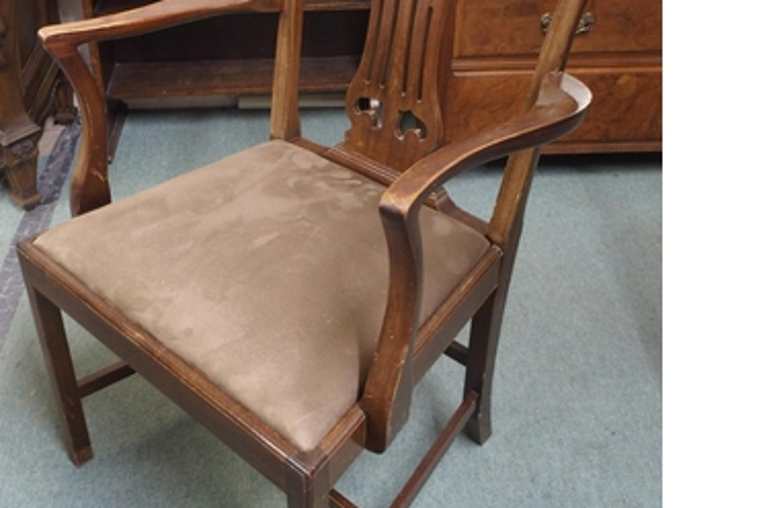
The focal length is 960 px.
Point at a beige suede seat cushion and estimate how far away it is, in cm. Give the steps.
Position in the image: (259, 277)
Endpoints: (37, 240), (435, 306)
Size in the image = sqrt((435 - 37)^2 + (306 - 240)^2) = 403 px
Actual size: about 45.8 cm
Distance from the camera = focal length * actual size / size in the image = 960 * 45.8 / 403 = 109.1 cm
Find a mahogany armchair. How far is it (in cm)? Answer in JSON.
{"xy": [314, 224], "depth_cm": 115.8}
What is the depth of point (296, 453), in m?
0.93
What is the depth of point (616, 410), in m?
1.46
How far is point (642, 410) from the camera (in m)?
1.46
